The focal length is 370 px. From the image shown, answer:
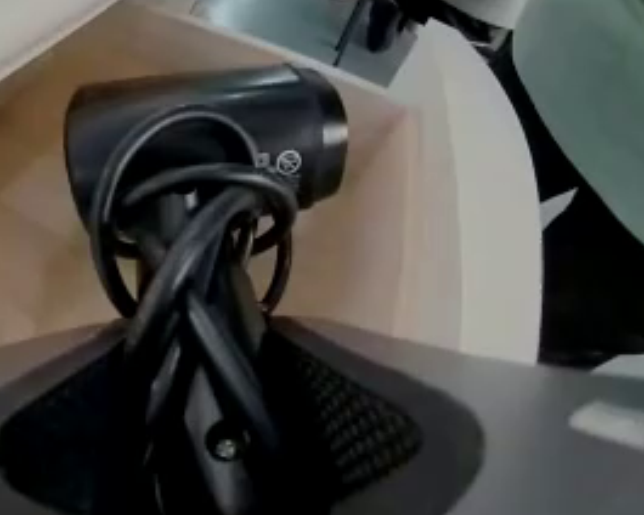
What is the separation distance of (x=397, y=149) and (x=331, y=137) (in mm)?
109

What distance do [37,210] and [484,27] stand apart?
1.097 meters

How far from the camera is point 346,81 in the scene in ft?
0.668

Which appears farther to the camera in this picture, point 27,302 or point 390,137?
point 390,137

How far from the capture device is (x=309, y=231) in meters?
0.235

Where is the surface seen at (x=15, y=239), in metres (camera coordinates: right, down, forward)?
(-0.161, 0.000, 0.155)

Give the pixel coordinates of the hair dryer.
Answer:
(205, 149)

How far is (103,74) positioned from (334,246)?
0.196m

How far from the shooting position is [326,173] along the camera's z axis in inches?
4.93

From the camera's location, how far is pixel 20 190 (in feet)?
0.532

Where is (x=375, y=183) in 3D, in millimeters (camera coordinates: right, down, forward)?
(33, -43, 228)

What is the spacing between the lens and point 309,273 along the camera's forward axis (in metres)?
0.222

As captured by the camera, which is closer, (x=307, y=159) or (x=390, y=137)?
(x=307, y=159)

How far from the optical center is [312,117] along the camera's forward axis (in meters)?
0.115

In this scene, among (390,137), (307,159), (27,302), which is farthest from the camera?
(390,137)

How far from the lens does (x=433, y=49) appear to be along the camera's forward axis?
211 millimetres

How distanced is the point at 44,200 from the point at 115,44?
0.116m

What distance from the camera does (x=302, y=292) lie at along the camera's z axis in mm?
216
